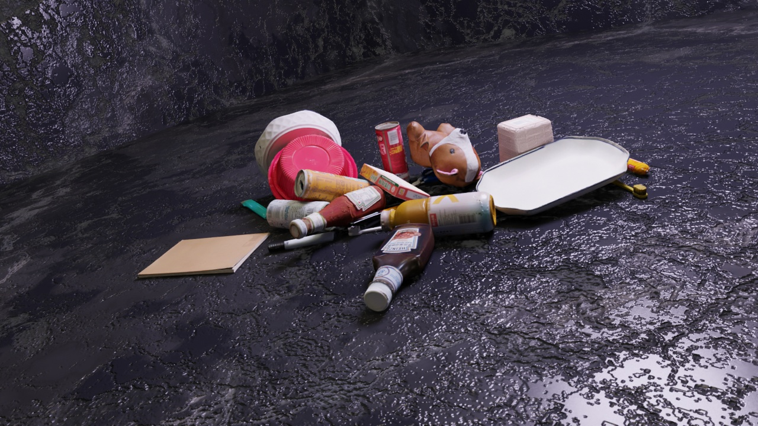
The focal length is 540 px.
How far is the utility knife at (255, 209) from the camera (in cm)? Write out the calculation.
Edge pixels: (241, 202), (266, 217)
Real size across the view ~ 6.6 cm
Apparent size = sqrt((266 - 241)**2 + (217 - 202)**2) = 29 px
Distance from the camera = focal length * real size / apparent size = 540 * 6.6 / 29 = 122.9 cm
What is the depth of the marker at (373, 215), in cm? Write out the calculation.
Edge pixels: (350, 223), (393, 208)
Real size across the view ~ 8.4 cm
Apparent size = sqrt((393 - 350)**2 + (223 - 208)**2) = 46 px
Distance from the camera = focal length * real size / apparent size = 540 * 8.4 / 46 = 98.6 cm
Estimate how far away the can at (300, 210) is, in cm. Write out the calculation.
Edge pixels: (268, 205), (323, 207)
Real size across the view ~ 11.0 cm
Apparent size = sqrt((323 - 268)**2 + (207 - 205)**2) = 55 px
Distance from the camera = focal length * real size / apparent size = 540 * 11.0 / 55 = 108.0 cm
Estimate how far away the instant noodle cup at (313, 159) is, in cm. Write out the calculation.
Edge pixels: (268, 184), (349, 153)
Real size across the view ~ 18.2 cm
Apparent size = sqrt((349 - 268)**2 + (184 - 153)**2) = 87 px
Distance from the camera = focal length * real size / apparent size = 540 * 18.2 / 87 = 113.0 cm
